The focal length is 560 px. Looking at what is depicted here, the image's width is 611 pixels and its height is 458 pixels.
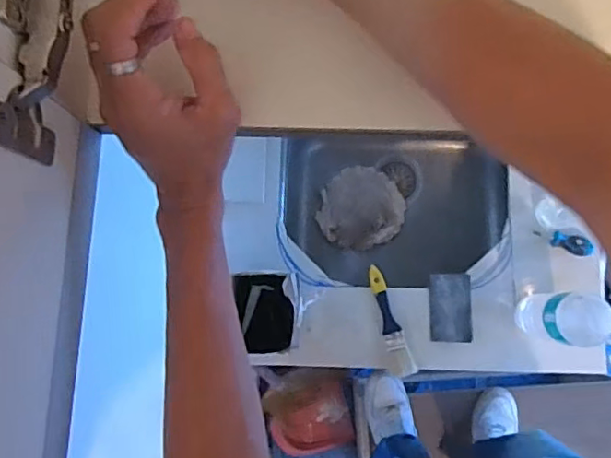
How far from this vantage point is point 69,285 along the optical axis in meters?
0.369

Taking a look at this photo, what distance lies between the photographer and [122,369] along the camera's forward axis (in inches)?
21.80

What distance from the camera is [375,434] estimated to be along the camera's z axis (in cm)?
132.2

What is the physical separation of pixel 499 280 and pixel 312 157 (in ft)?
1.523

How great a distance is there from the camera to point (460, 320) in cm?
93.2

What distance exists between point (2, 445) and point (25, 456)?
0.93 inches

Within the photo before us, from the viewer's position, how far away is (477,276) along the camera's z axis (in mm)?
947

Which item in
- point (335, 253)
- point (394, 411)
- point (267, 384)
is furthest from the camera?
point (267, 384)

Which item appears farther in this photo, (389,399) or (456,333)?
(389,399)

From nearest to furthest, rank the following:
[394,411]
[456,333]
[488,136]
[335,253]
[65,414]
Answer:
[488,136]
[65,414]
[456,333]
[335,253]
[394,411]

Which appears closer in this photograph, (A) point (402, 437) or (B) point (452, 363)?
(B) point (452, 363)

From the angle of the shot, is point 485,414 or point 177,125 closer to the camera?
point 177,125

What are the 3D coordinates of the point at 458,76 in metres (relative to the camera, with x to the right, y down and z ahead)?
(0.092, -0.092, 0.336)

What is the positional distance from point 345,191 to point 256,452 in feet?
2.758

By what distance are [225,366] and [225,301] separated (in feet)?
0.143

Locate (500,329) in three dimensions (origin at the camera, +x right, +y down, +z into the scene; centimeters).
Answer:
(32.5, 16.7, 93.1)

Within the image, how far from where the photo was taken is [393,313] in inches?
37.31

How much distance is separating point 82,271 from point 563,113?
31.4cm

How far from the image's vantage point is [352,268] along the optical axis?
3.791 ft

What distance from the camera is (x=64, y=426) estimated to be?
0.369m

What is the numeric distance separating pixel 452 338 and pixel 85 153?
706 millimetres

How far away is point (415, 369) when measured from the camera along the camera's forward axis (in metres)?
0.930

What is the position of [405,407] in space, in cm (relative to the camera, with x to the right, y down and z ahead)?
(23.3, 41.7, 131.6)
